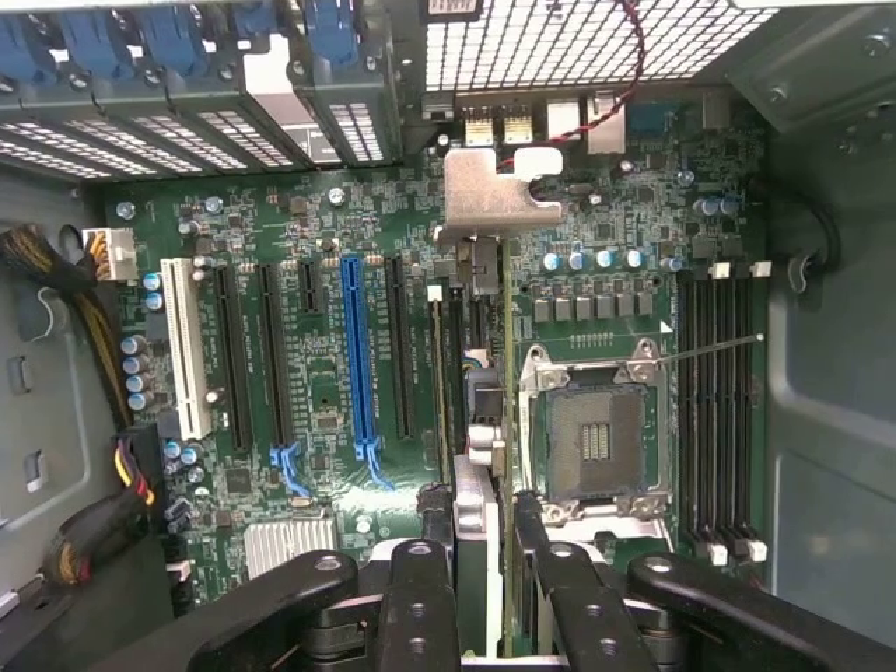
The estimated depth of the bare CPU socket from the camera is 0.281 m.
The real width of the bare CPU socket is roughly 0.048 m.
